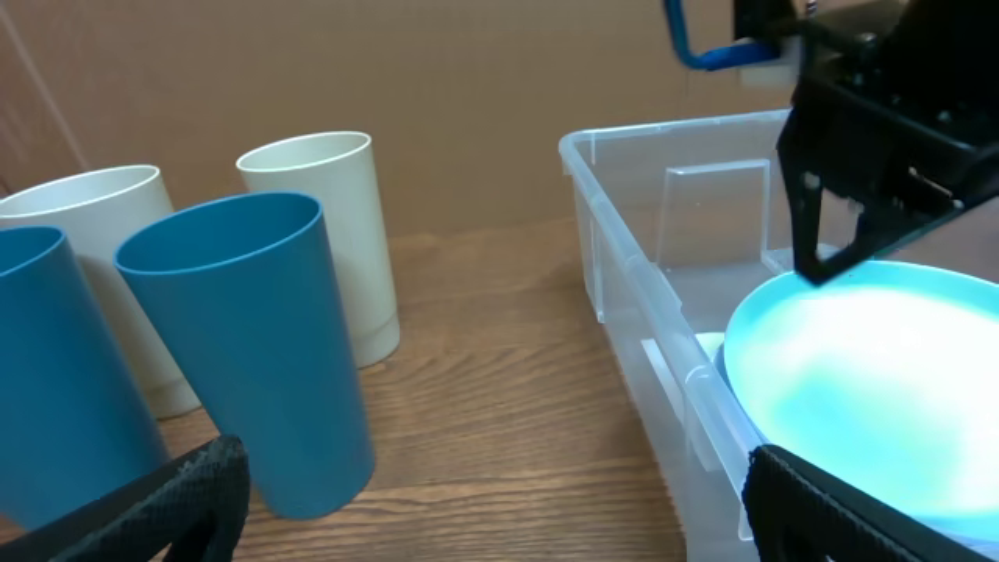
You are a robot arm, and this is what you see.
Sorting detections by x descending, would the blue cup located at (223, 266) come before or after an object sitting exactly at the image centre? after
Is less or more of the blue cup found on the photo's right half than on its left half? less
